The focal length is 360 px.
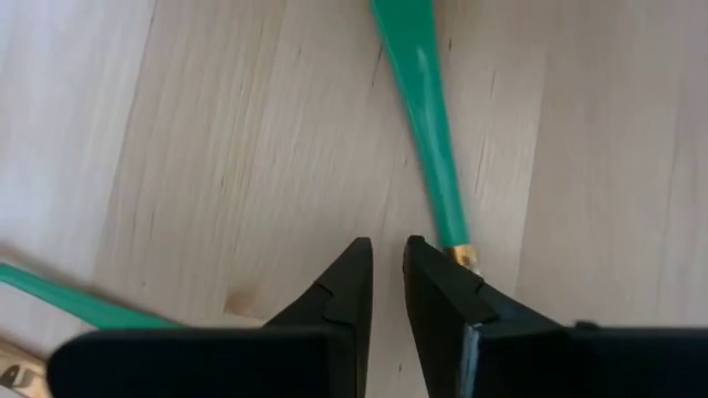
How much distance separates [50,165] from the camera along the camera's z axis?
12.4cm

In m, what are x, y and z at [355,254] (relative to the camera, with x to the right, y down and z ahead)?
(0.001, 0.014, 0.090)

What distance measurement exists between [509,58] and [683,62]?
2.40 inches

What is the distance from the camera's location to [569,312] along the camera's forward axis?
0.117 metres

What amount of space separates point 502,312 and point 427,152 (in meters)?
0.064

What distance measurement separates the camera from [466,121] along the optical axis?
0.402 ft

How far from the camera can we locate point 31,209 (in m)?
0.124

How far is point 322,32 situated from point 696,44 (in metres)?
0.131

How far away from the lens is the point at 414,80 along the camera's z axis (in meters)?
0.117

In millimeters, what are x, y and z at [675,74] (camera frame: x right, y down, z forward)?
(113, -43, 124)

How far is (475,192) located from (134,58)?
12.9 cm

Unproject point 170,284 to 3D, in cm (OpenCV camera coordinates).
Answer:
(-6.2, 2.9, 12.2)

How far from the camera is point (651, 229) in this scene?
11.9 centimetres

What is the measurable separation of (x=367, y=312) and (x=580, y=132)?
9.8 centimetres

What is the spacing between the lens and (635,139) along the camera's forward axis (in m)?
0.121

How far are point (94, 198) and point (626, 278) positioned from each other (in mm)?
183

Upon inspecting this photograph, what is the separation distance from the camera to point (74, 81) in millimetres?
126

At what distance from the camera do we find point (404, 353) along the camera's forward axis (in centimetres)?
11.7
